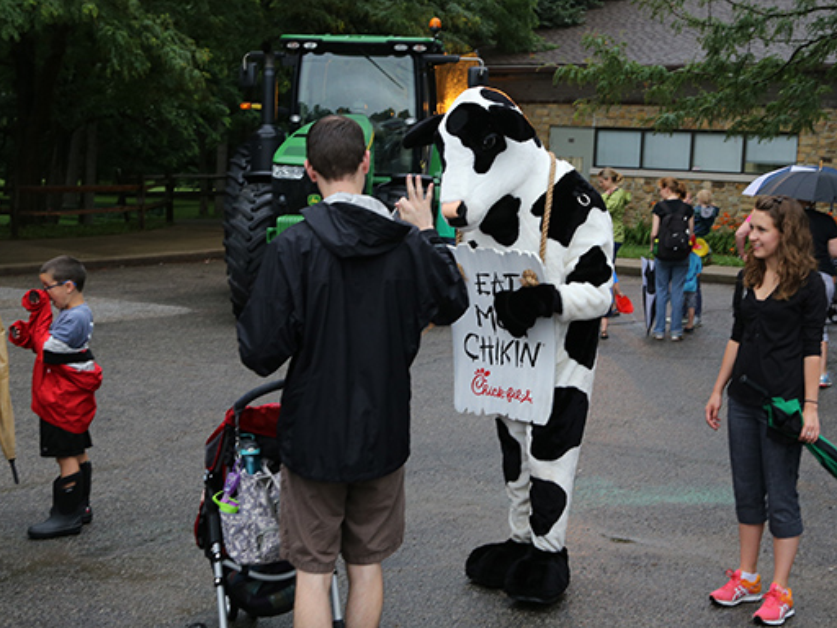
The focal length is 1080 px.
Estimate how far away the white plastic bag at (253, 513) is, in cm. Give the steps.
Endpoints: (244, 469), (245, 565)
Actual span ~ 33.8 cm
Span in pixels = sqrt((245 - 244)**2 + (565 - 469)**2) = 96 px
Distance from the camera = focal length * actual span / span in pixels = 1080 * 33.8 / 96 = 380.2 cm
